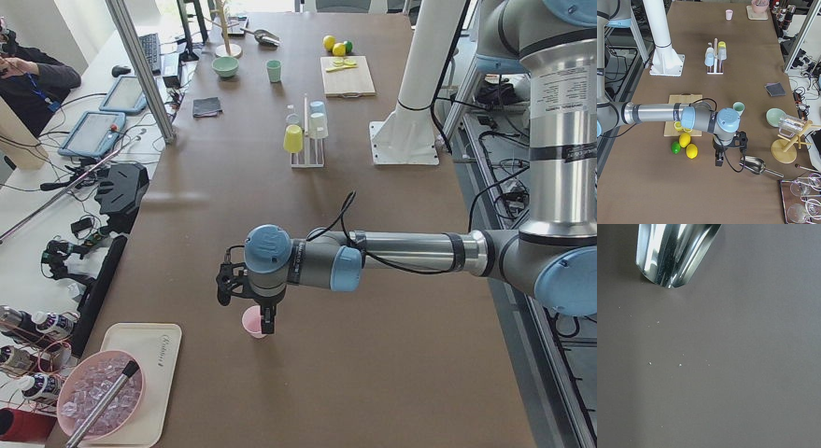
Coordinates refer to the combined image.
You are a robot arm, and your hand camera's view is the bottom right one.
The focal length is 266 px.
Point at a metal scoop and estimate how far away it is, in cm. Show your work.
Pixel: (677, 242)
Endpoints: (636, 245), (710, 245)
Size in pixels = 710 - 636 = 74 px
Physical size ~ 8.8 cm
Depth = focal length * physical size / size in pixels = 266 * 8.8 / 74 = 31.6 cm
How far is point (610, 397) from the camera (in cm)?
35.4
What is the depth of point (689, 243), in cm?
32.0
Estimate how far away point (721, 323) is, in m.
0.348
